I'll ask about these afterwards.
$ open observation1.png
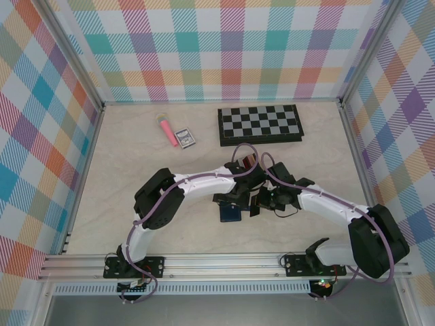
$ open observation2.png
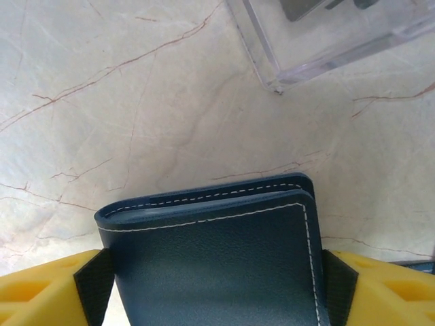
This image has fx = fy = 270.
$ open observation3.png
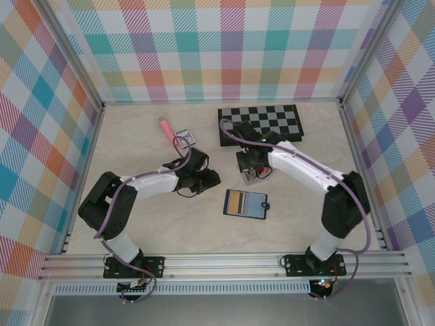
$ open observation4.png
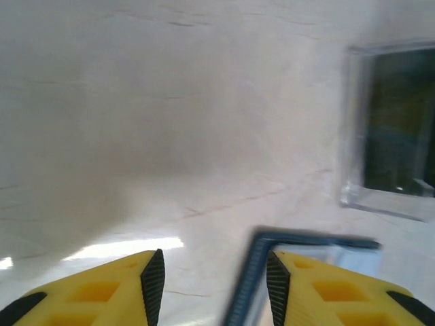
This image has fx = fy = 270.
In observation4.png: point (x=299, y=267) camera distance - 7.6 centimetres
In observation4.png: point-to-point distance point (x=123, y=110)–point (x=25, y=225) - 5.1 centimetres
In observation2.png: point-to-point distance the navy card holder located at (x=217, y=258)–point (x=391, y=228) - 6.4 centimetres
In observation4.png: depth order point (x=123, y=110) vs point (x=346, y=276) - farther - point (x=123, y=110)
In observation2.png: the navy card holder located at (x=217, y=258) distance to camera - 8.5 centimetres
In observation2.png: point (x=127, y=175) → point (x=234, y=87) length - 5.1 centimetres
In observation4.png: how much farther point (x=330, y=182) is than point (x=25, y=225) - 9.0 centimetres
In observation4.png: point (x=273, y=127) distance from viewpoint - 13.8 centimetres
